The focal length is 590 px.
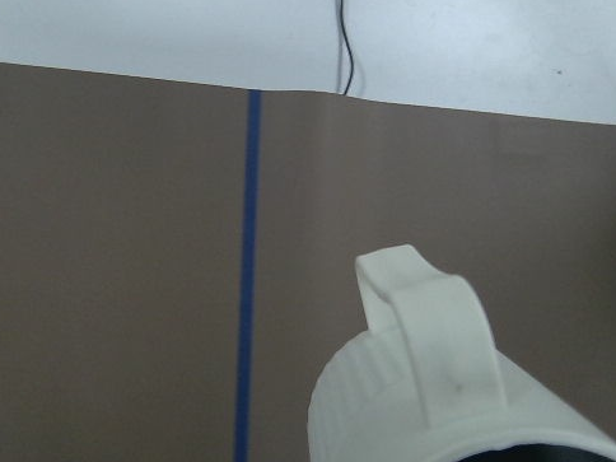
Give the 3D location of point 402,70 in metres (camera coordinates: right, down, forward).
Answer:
(0.094, -0.159, 0.588)

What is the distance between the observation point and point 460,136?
483mm

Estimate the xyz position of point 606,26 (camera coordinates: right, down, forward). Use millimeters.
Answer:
(312, -214, 626)

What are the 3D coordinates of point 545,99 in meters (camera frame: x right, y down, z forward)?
(0.240, -0.133, 0.607)

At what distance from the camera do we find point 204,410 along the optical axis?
438 millimetres

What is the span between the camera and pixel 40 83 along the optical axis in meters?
0.43

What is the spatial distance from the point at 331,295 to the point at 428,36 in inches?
11.78

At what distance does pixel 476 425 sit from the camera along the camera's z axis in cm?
12.6

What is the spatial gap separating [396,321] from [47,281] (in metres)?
0.35

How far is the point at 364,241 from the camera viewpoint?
0.47 metres

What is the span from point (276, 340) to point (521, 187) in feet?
0.76

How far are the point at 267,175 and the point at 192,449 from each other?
21.2 centimetres

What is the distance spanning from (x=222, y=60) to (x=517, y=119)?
0.27m

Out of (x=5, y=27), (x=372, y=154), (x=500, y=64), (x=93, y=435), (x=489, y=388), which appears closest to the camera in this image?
(x=489, y=388)

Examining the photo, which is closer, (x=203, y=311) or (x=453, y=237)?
(x=203, y=311)

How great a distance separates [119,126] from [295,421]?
0.852ft

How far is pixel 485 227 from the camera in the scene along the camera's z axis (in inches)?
18.94

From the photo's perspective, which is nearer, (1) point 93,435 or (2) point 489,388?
(2) point 489,388

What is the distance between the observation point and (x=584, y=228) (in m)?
0.49

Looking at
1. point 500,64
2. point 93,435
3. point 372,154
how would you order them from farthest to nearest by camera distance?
1. point 500,64
2. point 372,154
3. point 93,435

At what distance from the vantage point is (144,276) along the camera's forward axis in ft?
1.44

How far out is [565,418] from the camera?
0.473 ft

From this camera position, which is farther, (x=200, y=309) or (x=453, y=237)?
(x=453, y=237)
